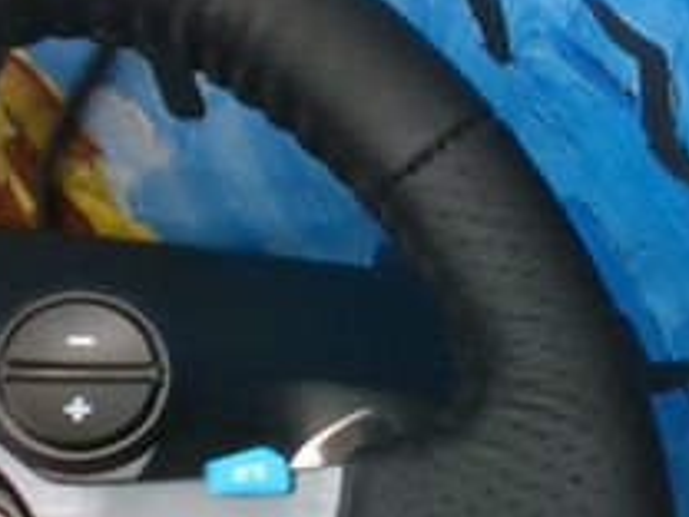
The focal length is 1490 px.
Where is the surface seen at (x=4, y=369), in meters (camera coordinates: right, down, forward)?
(-0.055, 0.019, 0.261)

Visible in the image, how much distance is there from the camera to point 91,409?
0.259 metres

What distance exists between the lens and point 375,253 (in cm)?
39.5

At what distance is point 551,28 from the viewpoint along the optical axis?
0.369 m

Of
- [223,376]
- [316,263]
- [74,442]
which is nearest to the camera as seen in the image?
[74,442]

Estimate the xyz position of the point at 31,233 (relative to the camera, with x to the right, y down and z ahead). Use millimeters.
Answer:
(-68, -5, 353)

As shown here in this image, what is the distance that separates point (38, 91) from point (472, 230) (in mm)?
157

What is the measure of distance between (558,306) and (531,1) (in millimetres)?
133

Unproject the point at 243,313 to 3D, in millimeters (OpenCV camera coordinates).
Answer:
(-22, 12, 338)

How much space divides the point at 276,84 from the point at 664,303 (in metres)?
0.178

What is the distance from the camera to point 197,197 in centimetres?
39.3

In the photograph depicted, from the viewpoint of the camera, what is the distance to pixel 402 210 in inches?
10.30

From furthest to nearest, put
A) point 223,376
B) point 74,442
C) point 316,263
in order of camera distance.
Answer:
point 316,263, point 223,376, point 74,442

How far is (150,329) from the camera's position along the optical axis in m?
0.264

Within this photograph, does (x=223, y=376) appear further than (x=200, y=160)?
No

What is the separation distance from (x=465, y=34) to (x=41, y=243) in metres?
0.110

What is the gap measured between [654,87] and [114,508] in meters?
0.186

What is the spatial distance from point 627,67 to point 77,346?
6.77 inches

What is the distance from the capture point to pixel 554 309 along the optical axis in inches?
9.95

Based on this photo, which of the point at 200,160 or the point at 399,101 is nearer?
the point at 399,101

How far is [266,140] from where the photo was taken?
0.385 meters

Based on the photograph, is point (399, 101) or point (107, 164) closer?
point (399, 101)

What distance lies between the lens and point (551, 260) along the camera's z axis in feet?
0.837
